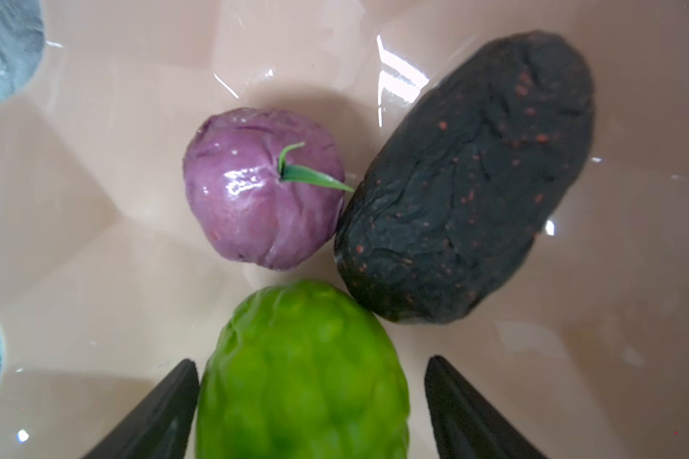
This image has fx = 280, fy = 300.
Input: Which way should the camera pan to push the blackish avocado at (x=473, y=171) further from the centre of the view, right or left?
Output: left
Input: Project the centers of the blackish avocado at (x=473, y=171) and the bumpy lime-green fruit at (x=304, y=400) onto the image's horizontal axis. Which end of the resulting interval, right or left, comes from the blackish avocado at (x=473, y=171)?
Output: right
